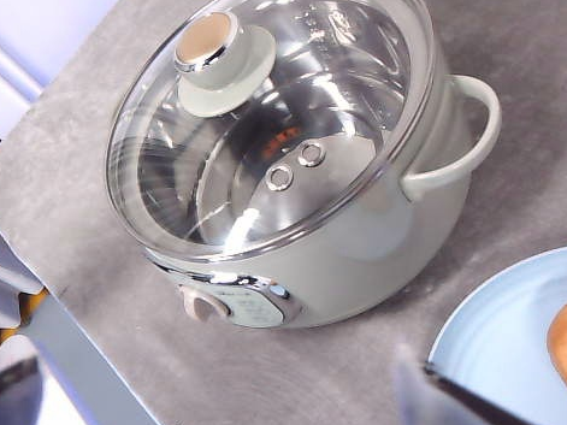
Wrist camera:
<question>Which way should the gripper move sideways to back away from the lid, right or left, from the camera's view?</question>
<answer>left</answer>
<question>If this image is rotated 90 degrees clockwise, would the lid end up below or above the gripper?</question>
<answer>below</answer>
